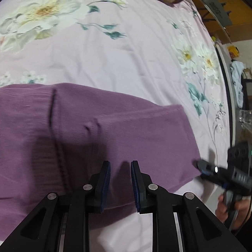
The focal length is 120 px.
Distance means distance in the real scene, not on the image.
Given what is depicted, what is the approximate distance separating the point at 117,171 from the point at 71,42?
0.658ft

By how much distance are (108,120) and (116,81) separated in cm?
7.4

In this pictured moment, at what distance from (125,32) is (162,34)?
5.01 inches

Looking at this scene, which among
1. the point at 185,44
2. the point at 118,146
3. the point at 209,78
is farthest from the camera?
the point at 209,78

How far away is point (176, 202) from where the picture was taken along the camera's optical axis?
0.211ft

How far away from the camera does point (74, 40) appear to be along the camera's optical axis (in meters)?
0.14

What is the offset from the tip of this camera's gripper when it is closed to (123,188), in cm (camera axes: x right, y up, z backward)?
(0.2, -3.4, -0.5)

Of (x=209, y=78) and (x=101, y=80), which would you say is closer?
(x=101, y=80)

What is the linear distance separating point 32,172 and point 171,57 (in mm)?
336

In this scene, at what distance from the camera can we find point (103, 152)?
0.430 feet

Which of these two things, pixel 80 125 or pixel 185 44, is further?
pixel 185 44

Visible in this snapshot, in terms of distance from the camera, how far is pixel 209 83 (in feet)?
1.17

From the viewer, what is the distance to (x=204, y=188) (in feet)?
0.87

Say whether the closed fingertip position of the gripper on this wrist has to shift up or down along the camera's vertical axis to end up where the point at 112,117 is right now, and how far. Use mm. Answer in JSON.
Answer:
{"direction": "up", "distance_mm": 52}

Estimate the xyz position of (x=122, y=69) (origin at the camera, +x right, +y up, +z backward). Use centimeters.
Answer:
(-0.5, 9.3, -18.2)

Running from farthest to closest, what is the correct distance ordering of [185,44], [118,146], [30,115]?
[185,44]
[118,146]
[30,115]

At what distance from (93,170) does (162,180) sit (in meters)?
0.10

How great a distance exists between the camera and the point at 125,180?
0.445 ft

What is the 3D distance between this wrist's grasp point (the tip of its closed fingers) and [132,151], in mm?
24

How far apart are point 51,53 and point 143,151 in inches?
7.68

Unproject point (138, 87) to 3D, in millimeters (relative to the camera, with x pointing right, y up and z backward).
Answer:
(20, 64, -195)

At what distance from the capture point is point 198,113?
284 millimetres

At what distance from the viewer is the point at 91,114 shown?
0.14 m

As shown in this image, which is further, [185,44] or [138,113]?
[185,44]

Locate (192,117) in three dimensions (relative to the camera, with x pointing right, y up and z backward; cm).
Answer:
(16.1, 2.3, -26.2)

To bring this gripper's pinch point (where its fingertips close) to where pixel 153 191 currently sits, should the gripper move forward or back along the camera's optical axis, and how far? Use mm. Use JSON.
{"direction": "back", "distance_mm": 55}

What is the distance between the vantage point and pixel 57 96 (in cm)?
11.4
